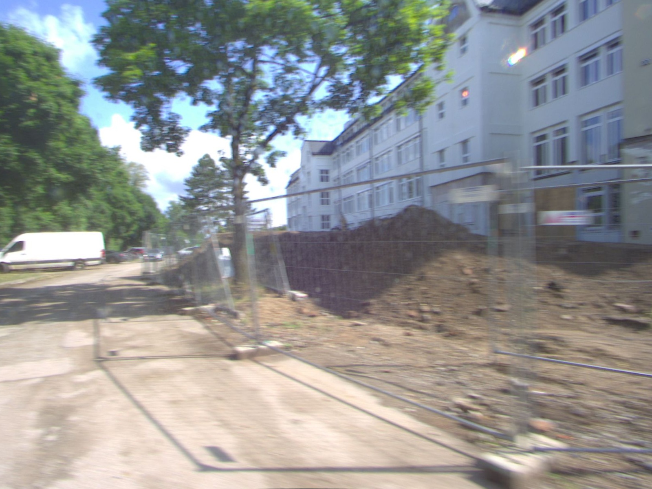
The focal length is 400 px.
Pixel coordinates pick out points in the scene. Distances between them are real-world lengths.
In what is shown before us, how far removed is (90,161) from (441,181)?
25938mm

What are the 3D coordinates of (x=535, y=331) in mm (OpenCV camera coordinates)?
(3295, 1319, 6485)

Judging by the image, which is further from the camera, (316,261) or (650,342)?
(316,261)

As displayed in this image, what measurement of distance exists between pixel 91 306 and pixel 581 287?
437 inches

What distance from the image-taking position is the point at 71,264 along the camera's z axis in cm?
2703

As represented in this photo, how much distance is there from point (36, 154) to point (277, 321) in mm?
14425

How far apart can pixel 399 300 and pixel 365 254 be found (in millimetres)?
1979

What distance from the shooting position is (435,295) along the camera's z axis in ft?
25.5

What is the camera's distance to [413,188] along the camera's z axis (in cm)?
4588

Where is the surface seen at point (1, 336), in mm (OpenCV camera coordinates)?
(-5506, 1497, 6470)

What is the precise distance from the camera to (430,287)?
26.1ft

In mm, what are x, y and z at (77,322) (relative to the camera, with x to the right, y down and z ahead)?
(-4955, 1499, 7694)

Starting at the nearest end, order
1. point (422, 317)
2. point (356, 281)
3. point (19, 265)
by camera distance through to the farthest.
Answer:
point (422, 317), point (356, 281), point (19, 265)

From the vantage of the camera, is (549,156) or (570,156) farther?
(549,156)

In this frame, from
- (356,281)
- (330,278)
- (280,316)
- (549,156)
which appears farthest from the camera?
(549,156)

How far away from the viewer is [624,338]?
6.03m

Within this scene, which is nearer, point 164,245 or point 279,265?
point 164,245

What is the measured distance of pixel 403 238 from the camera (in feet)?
30.8

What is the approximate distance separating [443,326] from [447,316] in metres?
0.40

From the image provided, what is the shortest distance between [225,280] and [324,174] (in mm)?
63674

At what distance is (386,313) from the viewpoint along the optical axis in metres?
7.50

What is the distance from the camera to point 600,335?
616 centimetres

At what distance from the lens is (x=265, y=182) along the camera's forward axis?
47.4 ft
